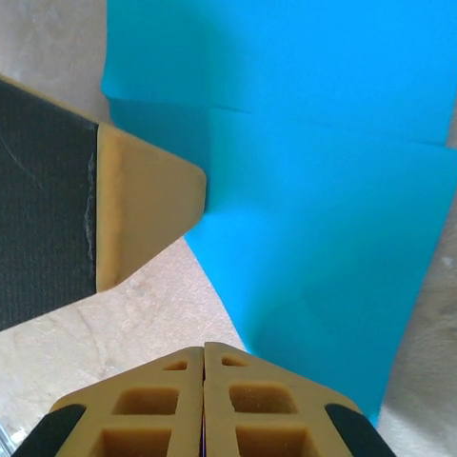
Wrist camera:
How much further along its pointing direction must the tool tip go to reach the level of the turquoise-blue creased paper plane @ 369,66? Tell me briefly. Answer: Roughly 1.5 cm ahead of the tips.
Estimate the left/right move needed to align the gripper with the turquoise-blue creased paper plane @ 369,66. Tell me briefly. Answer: Maybe 3.3 cm right.
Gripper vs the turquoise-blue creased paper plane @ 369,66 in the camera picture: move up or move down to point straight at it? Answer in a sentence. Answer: Camera frame says up.
